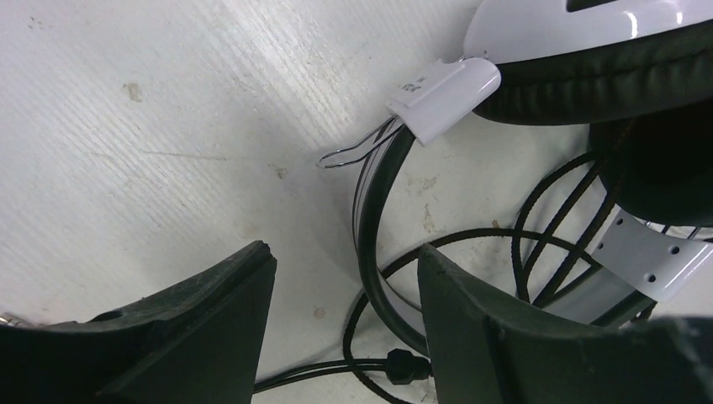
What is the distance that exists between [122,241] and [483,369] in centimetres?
16.8

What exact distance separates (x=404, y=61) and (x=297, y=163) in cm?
7.2

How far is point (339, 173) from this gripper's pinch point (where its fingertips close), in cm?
4.6

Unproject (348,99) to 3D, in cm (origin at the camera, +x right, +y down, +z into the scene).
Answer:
(-0.3, -5.1, 17.5)

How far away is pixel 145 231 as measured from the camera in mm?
169

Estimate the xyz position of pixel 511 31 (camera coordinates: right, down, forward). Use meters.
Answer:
(0.052, -0.058, 0.120)

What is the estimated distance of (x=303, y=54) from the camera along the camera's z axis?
0.545 feet

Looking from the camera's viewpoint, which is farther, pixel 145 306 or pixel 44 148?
pixel 44 148

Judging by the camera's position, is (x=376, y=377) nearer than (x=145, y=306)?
No

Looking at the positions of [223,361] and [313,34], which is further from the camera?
[313,34]

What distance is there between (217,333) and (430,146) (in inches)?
5.44

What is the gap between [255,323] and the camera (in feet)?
0.388

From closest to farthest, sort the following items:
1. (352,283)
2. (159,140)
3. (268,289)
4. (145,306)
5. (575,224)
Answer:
1. (145,306)
2. (268,289)
3. (159,140)
4. (352,283)
5. (575,224)

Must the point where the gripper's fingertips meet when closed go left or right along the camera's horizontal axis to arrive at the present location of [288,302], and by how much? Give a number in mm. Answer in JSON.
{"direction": "left", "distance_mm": 30}

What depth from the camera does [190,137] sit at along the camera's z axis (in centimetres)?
16.4

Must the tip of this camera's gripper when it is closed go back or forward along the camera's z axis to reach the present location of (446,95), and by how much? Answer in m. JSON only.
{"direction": "back", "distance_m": 0.027}

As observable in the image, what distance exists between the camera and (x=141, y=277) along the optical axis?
17.4cm

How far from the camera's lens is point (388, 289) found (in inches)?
7.88

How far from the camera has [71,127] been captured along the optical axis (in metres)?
0.154

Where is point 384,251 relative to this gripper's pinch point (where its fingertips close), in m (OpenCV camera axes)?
(0.021, 0.007, 0.047)

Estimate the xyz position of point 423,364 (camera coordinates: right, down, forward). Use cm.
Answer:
(3.6, 8.4, 19.1)

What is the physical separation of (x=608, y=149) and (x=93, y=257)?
0.871 feet

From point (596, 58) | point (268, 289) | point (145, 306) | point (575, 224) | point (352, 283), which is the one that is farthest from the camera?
point (575, 224)

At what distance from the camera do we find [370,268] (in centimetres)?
15.7

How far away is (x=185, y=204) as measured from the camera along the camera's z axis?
17.0cm

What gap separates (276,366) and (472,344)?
0.156 metres

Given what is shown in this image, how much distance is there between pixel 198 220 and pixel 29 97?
0.083 metres
